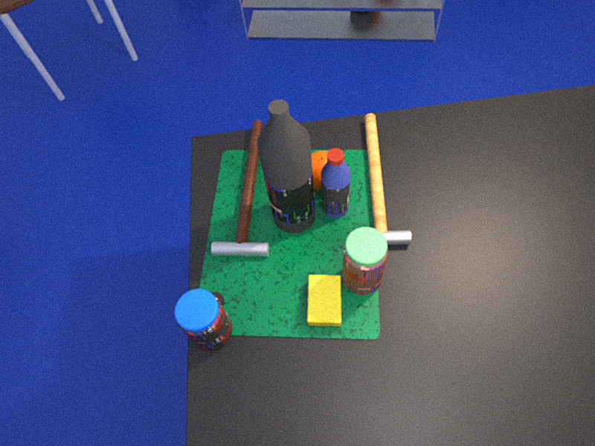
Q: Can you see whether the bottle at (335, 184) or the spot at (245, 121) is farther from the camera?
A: the spot at (245, 121)
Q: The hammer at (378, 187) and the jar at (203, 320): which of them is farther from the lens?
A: the hammer
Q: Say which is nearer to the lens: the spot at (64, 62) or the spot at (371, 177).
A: the spot at (371, 177)
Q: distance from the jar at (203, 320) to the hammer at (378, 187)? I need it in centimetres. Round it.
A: 44 centimeters
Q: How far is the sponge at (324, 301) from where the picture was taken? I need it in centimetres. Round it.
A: 82 centimeters
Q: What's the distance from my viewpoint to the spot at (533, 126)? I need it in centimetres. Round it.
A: 103 centimeters
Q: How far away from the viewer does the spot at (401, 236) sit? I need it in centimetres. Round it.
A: 88 centimeters
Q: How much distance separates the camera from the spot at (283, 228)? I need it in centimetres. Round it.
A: 92 centimeters
